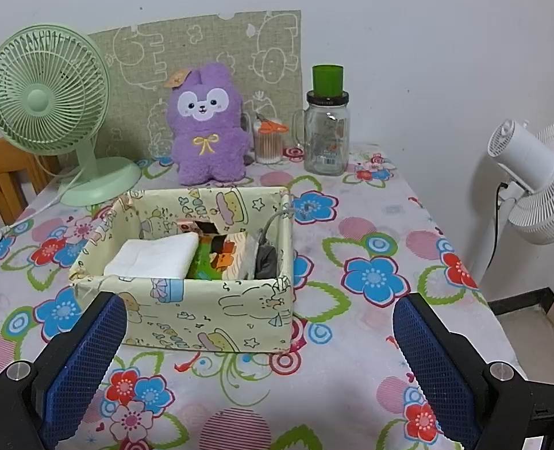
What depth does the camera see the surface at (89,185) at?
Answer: 575 millimetres
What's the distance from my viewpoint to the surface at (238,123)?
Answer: 602 millimetres
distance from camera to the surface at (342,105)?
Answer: 547 millimetres
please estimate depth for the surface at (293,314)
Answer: 363 millimetres
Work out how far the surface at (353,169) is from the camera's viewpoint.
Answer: 626 millimetres
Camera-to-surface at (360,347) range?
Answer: 322 millimetres
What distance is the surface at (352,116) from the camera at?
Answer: 697 millimetres
